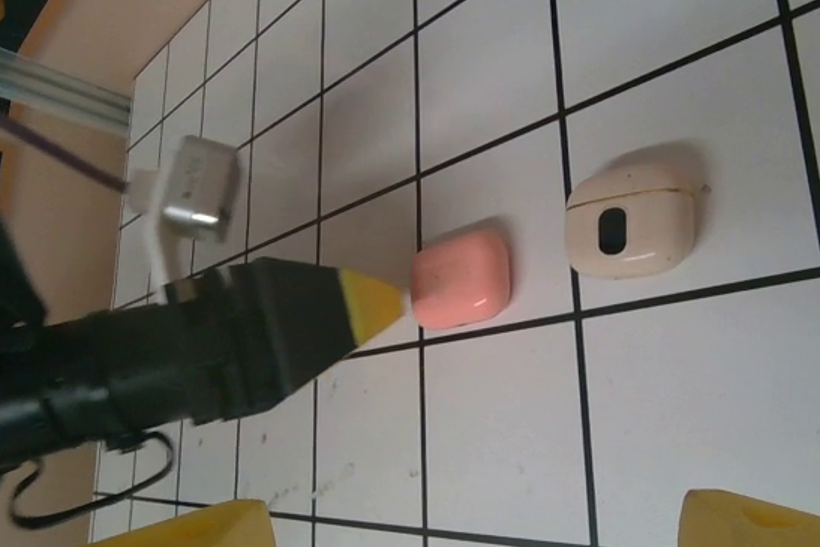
Suppose the tile near (505, 451) exactly fills one box and the charging case near (628, 227) exactly fills another. Which box holds the charging case near (628, 227), the bigger box or the smaller box? the smaller box
When grasped by the same hand, would the tile near (505, 451) stick out further from the fingers than the charging case near (628, 227)? yes
